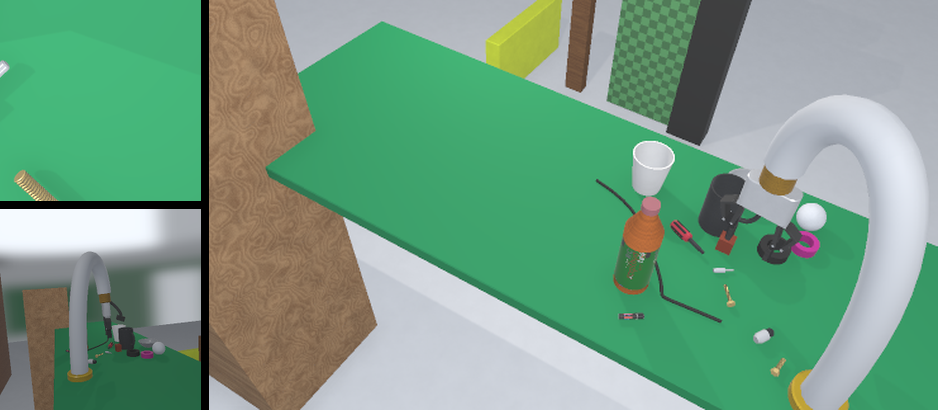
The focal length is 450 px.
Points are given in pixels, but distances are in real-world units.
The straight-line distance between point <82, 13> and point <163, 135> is six centimetres.
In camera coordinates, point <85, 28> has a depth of sixteen centimetres.
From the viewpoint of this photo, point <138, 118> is eighteen centimetres away.
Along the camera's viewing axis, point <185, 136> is eighteen centimetres out.
